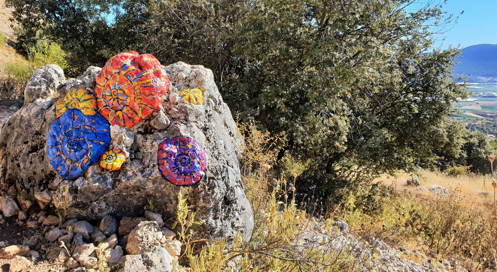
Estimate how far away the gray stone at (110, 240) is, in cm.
238.7
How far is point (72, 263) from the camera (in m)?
2.141
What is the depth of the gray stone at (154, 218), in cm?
261.7
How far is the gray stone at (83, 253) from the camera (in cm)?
222.5
